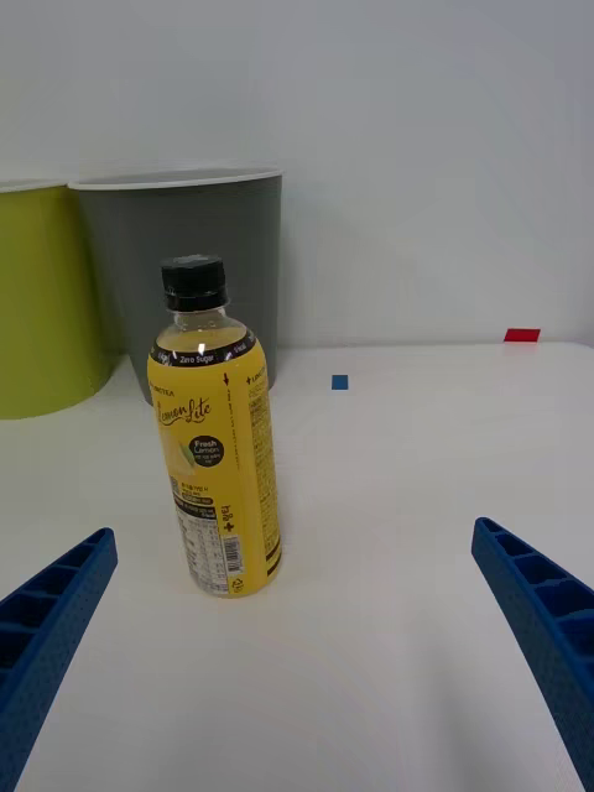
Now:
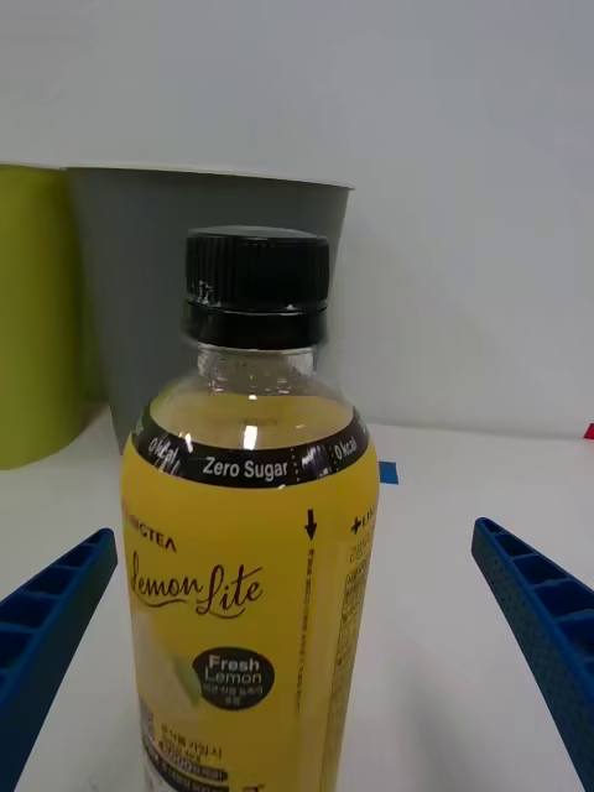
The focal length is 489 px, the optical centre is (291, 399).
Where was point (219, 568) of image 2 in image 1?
[192, 400]
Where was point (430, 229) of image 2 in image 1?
[359, 186]
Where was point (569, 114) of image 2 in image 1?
[457, 81]
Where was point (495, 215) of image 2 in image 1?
[410, 170]
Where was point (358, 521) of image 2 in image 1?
[249, 378]
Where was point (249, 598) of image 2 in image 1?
[206, 412]
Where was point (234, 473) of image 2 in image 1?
[192, 361]
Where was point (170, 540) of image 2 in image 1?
[171, 392]
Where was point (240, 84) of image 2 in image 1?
[193, 87]
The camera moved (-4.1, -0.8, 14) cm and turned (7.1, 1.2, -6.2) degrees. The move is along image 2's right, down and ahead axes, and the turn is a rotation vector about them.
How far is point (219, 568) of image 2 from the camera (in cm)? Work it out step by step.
Same point in image 1: (192, 400)
Lens distortion: small
Corrected for the turn = (192, 400) rotated by (-7.1, -1.2, 6.2) degrees = (178, 450)
Parallax in y = 450 - 568 = -118 px
Pixels from centre = 450 - 399 = 51 px
Depth = (focal length * move down - pixels from centre * move ahead) / parallax = (489 * (-0.8) - 51 * 14) / (-118) = (-391.2 - 714) / (-118) = -1105.2 / (-118) = 9.4 cm
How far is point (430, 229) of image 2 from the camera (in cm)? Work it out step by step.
Same point in image 1: (359, 186)
Lens distortion: small
Corrected for the turn = (359, 186) rotated by (-7.1, -1.2, 6.2) degrees = (364, 263)
Parallax in x = 364 - 430 = -66 px
Pixels from centre = 364 - 291 = 73 px
Depth = (focal length * move right - pixels from centre * move ahead) / parallax = (489 * (-4.1) - 73 * 14) / (-66) = (-2004.9 - 1022) / (-66) = -3026.9 / (-66) = 45.9 cm
